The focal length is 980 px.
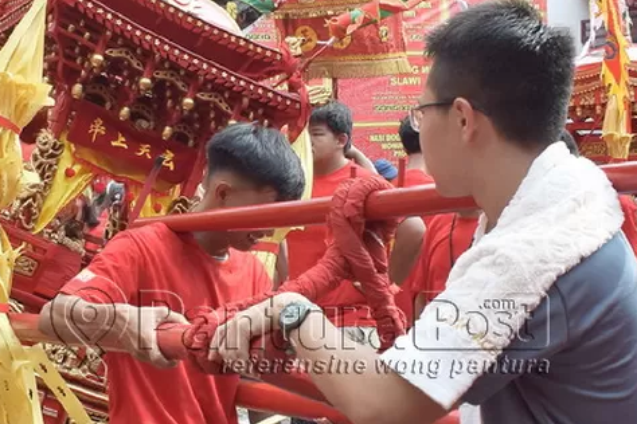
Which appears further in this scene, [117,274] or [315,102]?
[315,102]

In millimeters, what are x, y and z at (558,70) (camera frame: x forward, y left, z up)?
(1457, -353, 208)

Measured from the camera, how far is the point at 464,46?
4.79 ft

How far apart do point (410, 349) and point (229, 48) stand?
2273mm

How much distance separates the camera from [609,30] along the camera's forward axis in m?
6.52

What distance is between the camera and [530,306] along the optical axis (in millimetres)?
1310

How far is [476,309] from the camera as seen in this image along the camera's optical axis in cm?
133

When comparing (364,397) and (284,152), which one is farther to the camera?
(284,152)

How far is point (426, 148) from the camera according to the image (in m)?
1.52

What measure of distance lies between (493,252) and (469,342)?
13 cm

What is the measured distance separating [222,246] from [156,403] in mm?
442

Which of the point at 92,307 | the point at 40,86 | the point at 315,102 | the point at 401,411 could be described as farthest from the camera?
the point at 315,102

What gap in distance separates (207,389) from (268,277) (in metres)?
0.45

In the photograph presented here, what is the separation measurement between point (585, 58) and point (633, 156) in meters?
0.89

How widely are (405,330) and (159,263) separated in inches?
34.4

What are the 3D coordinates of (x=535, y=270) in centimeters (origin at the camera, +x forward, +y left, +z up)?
(130, -29, -8)

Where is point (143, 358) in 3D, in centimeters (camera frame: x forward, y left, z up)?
(202, 36, -30)

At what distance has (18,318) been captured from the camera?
10.1ft

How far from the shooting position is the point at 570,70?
148 centimetres

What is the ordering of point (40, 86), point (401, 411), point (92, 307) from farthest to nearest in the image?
point (40, 86)
point (92, 307)
point (401, 411)

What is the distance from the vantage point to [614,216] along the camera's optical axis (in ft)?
4.60

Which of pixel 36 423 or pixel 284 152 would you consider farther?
pixel 36 423

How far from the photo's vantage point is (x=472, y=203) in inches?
64.9
